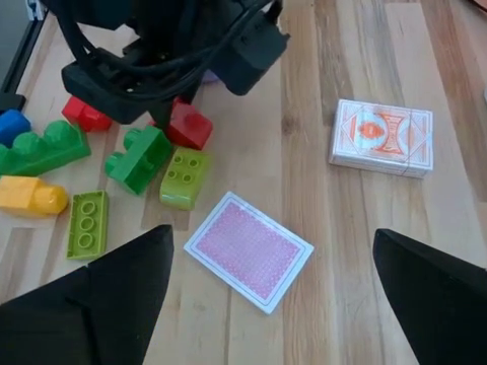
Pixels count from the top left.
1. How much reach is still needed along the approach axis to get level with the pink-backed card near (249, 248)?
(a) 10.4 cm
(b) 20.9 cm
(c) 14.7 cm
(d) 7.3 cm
c
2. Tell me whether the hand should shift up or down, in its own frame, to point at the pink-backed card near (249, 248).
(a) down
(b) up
a
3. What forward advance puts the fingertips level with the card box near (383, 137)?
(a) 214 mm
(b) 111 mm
a
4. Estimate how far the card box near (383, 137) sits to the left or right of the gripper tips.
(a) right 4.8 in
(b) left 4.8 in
a
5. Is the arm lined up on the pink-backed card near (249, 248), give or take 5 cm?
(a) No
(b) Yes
a
